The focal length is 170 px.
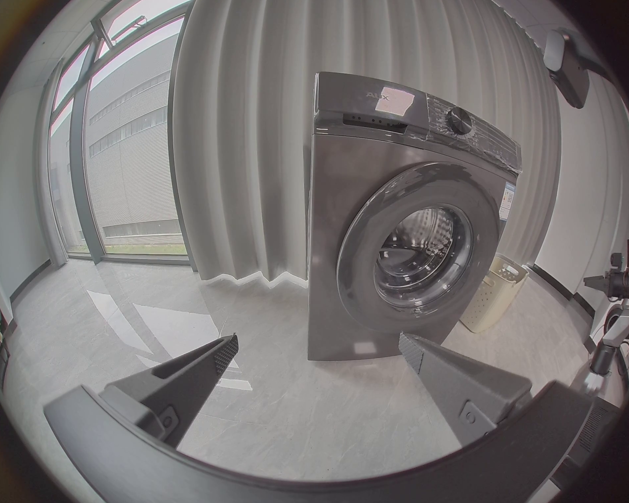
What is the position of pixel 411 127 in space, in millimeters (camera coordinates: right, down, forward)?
(177, -226, 242)

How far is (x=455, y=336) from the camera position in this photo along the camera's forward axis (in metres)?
0.650

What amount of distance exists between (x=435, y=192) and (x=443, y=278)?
0.299 meters

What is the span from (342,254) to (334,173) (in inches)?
6.09

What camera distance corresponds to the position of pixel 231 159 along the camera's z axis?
0.712m

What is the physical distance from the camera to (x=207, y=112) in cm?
58.3

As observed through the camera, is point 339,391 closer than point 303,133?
Yes

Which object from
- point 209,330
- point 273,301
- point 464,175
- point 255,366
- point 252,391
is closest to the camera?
point 464,175

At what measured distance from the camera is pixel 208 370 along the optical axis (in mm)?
66

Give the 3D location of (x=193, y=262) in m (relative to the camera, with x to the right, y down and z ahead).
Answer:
(-0.836, 0.075, 1.040)

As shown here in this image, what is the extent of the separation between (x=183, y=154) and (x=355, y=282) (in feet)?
3.122

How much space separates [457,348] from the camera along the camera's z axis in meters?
0.589

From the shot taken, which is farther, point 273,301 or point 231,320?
point 273,301

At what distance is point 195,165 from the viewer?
0.701 m

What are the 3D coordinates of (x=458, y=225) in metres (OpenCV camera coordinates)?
(0.382, -0.067, 0.369)

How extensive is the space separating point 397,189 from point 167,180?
133.6 centimetres

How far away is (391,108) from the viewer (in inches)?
8.99

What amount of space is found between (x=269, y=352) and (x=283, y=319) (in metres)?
0.184

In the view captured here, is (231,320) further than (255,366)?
Yes

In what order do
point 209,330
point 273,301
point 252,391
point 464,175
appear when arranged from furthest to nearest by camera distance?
point 273,301
point 209,330
point 252,391
point 464,175

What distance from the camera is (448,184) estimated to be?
0.294m

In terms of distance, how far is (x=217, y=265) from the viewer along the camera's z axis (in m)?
0.991

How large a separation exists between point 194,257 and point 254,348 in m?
0.646
